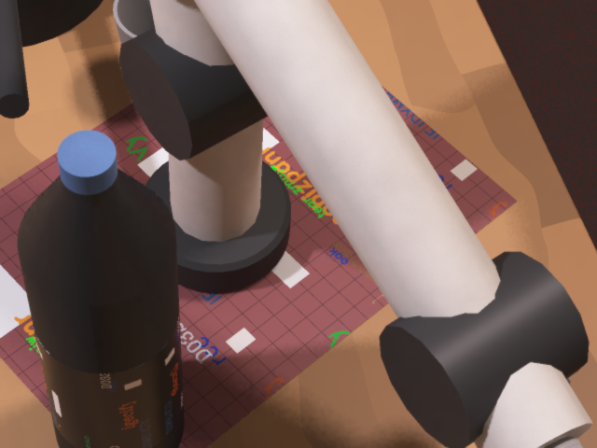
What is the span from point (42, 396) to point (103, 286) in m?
0.26

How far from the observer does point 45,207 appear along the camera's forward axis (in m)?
0.80

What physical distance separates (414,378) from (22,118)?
0.44 m

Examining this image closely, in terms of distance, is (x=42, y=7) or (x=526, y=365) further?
(x=42, y=7)

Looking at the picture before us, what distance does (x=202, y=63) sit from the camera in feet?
2.99

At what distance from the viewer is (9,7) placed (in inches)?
41.80

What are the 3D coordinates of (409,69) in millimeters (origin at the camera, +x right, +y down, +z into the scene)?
(91, -125, 1210)

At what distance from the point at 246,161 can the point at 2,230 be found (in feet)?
0.71

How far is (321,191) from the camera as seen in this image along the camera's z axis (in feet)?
2.84

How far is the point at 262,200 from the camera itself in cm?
108.9

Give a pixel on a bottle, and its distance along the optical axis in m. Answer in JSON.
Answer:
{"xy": [104, 301], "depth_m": 0.804}

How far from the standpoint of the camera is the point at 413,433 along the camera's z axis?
1.03 metres

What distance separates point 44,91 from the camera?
118.1 cm

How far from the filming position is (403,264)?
2.796 feet

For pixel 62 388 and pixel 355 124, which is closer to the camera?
pixel 355 124

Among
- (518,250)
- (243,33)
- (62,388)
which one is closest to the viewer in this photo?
(243,33)

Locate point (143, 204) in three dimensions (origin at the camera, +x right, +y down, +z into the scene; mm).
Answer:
(-84, -10, 804)

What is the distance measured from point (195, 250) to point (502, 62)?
32.5 centimetres
